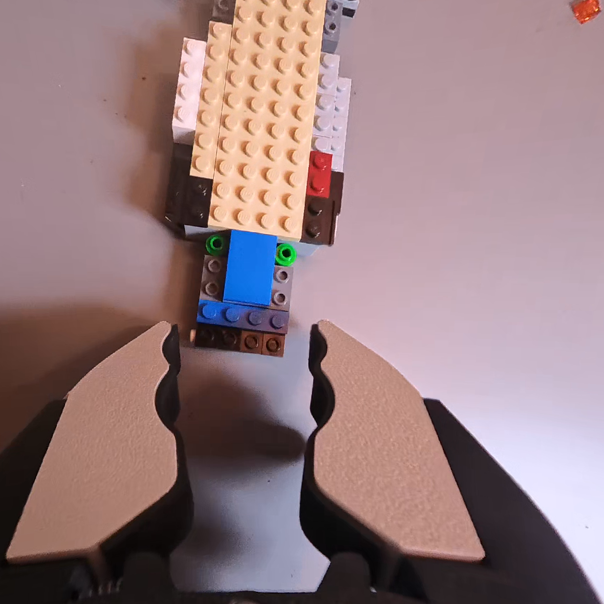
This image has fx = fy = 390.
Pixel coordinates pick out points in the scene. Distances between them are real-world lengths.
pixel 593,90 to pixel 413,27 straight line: 0.09 m
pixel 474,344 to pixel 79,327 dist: 0.15 m
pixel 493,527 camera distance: 0.07 m
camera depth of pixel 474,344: 0.17 m
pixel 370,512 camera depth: 0.07 m
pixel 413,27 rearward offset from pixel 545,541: 0.13 m
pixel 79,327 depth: 0.13 m
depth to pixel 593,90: 0.21 m
